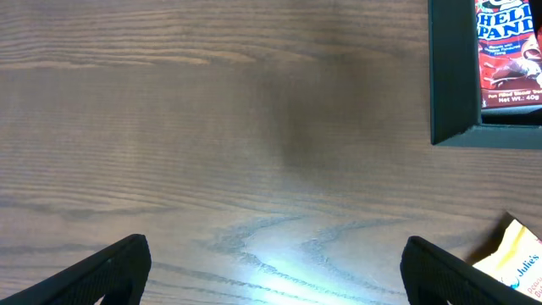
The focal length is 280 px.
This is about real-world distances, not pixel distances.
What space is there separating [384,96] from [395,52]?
55 millimetres

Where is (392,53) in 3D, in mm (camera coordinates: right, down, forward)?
(136, -113, 312)

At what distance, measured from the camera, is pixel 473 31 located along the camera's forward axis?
22.6 cm

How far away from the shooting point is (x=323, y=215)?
0.968ft

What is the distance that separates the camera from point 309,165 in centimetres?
30.5

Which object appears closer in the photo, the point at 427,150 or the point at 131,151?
the point at 427,150

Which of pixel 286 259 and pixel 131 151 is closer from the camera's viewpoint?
pixel 286 259

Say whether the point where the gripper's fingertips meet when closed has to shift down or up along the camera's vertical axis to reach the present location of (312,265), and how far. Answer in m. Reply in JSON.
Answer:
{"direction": "down", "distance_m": 0.085}

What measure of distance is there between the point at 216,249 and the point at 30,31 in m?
0.409

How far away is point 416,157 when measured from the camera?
291 millimetres

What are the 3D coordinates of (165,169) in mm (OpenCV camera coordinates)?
(-129, 20, 329)

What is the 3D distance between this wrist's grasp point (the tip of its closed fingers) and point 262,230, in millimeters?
213

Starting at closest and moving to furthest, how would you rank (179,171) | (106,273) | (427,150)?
1. (106,273)
2. (427,150)
3. (179,171)

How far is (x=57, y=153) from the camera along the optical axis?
354 mm

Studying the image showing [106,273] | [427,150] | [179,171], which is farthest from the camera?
[179,171]

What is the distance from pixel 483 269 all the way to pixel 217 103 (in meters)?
0.323

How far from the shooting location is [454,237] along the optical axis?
27.3 cm

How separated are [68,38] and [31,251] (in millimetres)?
285

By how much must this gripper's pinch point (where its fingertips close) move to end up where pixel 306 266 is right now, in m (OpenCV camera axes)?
(0.036, 0.086, 0.194)

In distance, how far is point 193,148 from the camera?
0.328 meters

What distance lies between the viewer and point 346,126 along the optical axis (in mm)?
307

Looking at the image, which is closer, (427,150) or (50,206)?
(427,150)

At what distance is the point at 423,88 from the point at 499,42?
74 millimetres

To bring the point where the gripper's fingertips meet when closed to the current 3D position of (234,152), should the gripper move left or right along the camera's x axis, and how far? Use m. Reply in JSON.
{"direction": "left", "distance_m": 0.044}

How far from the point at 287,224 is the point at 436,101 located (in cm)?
20.6

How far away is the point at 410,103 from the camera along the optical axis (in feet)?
0.987

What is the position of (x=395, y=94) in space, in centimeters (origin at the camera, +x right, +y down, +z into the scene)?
(13.6, -6.5, 30.5)
